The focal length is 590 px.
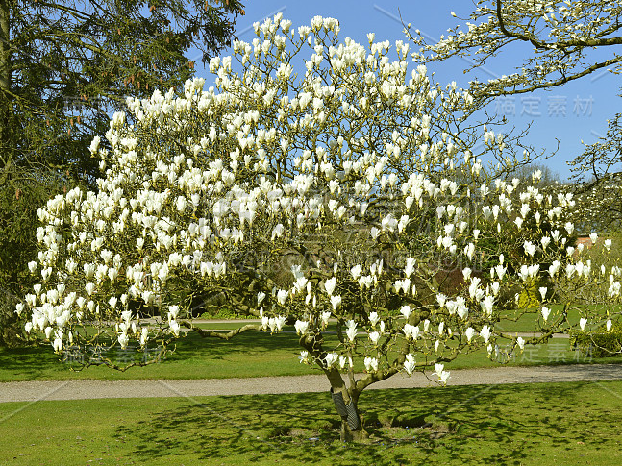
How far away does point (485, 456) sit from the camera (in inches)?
329

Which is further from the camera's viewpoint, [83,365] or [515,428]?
[515,428]

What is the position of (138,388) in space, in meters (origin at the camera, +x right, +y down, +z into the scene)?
(-4.41, 3.99, 15.24)

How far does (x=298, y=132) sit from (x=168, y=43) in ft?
43.1

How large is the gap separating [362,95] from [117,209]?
12.0 feet

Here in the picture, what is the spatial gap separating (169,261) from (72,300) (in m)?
1.25

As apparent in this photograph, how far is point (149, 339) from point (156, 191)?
2.02 metres

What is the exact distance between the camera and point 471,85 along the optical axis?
12.8 m

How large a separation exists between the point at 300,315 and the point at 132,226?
8.29 feet

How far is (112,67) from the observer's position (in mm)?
18344

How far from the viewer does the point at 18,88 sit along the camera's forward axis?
19.3 m

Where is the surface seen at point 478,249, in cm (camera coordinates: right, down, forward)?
(221, 22, 768)

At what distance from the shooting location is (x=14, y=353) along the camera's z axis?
20.9 metres

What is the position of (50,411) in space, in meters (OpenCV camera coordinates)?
(-5.30, 3.64, 12.17)

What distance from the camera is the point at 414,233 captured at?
24.6ft

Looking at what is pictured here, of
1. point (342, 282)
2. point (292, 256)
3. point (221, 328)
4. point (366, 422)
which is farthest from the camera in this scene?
point (221, 328)

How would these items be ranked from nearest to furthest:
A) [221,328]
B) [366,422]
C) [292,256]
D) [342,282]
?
[342,282], [292,256], [366,422], [221,328]

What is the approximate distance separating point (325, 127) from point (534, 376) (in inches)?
438

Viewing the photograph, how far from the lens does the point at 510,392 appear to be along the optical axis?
42.3 feet

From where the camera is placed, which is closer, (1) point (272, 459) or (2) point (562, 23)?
(1) point (272, 459)

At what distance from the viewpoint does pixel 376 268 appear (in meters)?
6.53

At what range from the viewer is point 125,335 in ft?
21.4
